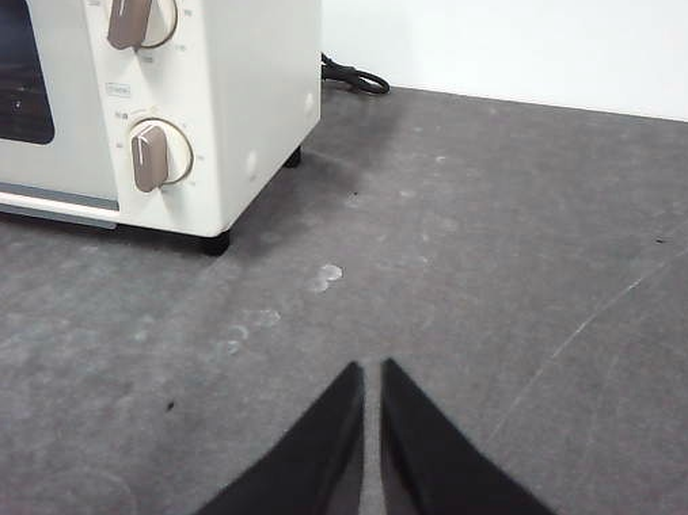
What's the camera depth reading for the spot at pixel (381,446)?
Answer: About 11.4 centimetres.
What's the camera depth reading for the spot at pixel (269,305)?
Answer: About 35.1 centimetres.
What's the camera depth reading for the spot at pixel (460,110)?
Answer: About 65.4 centimetres.
What's the camera depth reading for the spot at pixel (513,68)?
Answer: About 66.9 centimetres.
What's the camera depth reading for the spot at pixel (601,45)?
Answer: About 63.4 centimetres.
What's the camera depth reading for the spot at pixel (42,64)?
Answer: About 32.8 centimetres.
Between the spot at pixel (601,45) and the spot at pixel (269,305), what's the distance?
Answer: 49.5 centimetres
Could you estimate how far the spot at pixel (600,457) is from the camera?
Answer: That's 26.9 centimetres.
